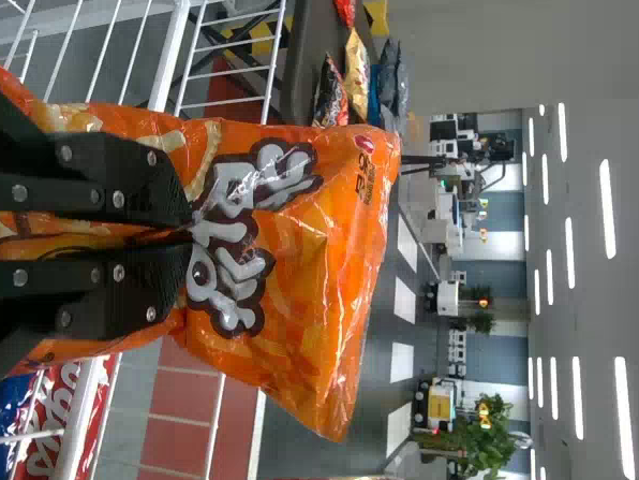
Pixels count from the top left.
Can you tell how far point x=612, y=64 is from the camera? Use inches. I'd estimate 67.8 inches.
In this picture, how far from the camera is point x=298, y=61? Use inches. 40.0 inches or so.
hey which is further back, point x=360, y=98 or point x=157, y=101 Point x=360, y=98.
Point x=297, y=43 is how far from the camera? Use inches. 40.5 inches from the camera.
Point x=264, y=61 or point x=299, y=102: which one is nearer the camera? Point x=299, y=102.
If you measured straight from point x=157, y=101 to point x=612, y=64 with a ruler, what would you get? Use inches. It's about 80.8 inches.
